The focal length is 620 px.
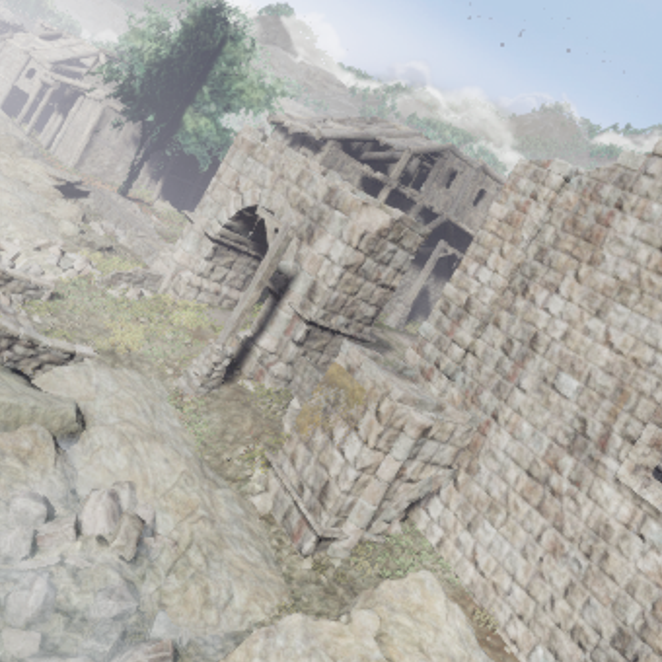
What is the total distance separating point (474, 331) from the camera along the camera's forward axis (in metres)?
13.8

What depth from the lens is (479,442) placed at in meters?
13.4

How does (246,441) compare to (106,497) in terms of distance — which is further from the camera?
(246,441)

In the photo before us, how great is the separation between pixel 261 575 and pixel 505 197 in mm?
9260

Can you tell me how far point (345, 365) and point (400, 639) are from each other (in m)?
5.32

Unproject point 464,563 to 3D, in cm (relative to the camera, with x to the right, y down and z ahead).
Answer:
(266, 453, 1296)

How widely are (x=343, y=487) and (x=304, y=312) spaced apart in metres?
6.10

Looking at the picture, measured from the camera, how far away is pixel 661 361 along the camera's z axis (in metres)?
11.2

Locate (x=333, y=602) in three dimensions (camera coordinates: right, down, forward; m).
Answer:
(0.07, 4.73, 11.71)

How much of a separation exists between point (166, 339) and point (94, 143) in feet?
93.5

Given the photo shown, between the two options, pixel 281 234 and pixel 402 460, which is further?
pixel 281 234

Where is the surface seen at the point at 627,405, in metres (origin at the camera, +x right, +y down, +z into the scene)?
(5.42, 1.31, 11.49)

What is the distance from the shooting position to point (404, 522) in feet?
45.7

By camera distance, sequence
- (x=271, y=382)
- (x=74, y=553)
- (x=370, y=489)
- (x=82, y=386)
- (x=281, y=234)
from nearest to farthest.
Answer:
(x=74, y=553)
(x=370, y=489)
(x=82, y=386)
(x=281, y=234)
(x=271, y=382)

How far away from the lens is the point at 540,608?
11.7 metres

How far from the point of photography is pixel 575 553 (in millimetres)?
11533

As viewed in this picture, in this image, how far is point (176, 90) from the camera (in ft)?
114

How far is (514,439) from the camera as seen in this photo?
507 inches

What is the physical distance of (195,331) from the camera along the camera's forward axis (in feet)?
63.3

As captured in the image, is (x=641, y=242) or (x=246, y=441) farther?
(x=246, y=441)

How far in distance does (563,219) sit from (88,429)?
10.9 m

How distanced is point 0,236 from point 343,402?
14969mm

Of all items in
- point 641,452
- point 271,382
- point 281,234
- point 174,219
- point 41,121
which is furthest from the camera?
point 41,121
